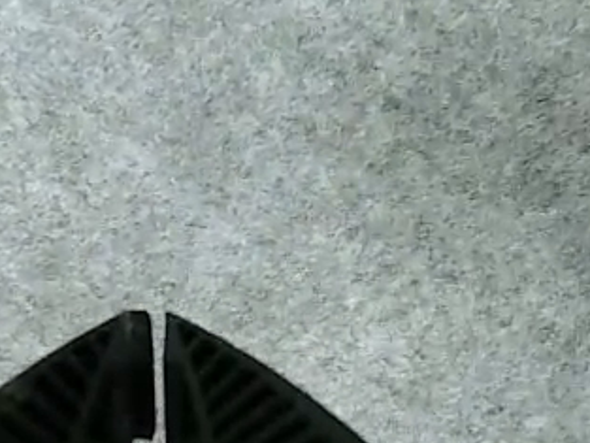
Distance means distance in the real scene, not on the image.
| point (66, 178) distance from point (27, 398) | 10.4 cm |
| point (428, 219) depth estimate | 21.8 cm |
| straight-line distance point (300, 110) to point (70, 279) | 7.3 cm |
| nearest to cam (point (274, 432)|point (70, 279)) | point (274, 432) |
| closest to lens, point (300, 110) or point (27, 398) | point (27, 398) |
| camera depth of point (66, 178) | 20.3 cm |
